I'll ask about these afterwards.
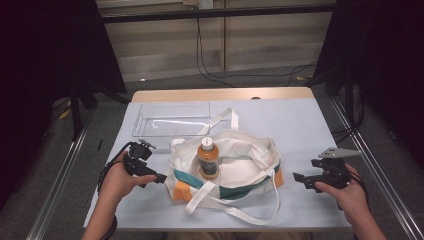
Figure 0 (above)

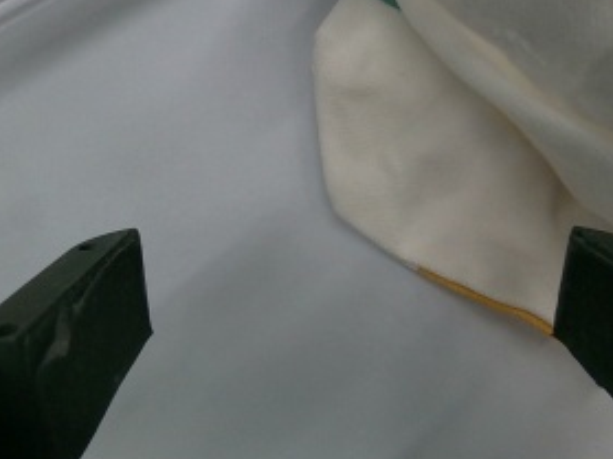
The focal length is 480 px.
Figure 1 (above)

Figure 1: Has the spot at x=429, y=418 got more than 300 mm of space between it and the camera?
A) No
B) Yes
A
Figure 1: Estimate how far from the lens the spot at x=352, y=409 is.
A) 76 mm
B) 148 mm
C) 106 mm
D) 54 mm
B
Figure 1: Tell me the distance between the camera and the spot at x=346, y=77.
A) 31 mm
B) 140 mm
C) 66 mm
B
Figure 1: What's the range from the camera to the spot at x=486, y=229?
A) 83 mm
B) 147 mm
B
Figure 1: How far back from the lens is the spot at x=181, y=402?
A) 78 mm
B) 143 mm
B
